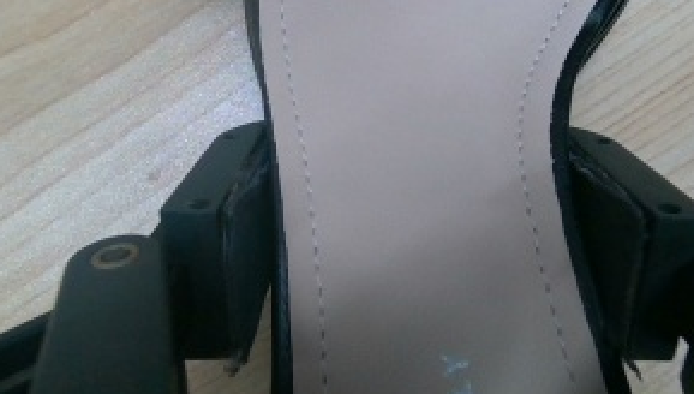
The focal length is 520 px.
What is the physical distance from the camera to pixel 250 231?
3.23 inches

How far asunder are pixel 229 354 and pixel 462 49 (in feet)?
0.20

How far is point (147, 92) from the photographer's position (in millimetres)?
114

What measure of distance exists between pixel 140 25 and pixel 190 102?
2.1 centimetres

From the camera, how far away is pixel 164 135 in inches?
4.46

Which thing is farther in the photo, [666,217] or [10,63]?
[10,63]

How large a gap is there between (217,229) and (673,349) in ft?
0.23

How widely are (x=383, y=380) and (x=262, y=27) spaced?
0.194 ft

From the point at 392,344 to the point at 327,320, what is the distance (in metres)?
0.01

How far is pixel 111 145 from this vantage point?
0.11 m

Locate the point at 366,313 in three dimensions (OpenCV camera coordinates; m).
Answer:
(0.003, 0.017, 0.078)

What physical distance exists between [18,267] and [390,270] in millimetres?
83

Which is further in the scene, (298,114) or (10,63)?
(10,63)

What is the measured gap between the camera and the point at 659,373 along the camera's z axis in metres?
0.10

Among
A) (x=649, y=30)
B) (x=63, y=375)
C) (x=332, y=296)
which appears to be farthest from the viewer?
(x=649, y=30)

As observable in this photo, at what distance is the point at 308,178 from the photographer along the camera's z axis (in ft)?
0.26

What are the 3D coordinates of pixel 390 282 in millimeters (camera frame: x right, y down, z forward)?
(7, 13, 79)

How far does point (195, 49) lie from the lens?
0.373 feet

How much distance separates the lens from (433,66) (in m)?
0.08

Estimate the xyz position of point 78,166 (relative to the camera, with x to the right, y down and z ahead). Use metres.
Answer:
(-0.057, -0.007, 0.114)

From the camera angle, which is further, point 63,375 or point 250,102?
point 250,102

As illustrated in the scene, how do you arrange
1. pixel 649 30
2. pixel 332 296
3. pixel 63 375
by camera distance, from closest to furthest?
pixel 63 375
pixel 332 296
pixel 649 30

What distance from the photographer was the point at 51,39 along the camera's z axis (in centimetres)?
11.5
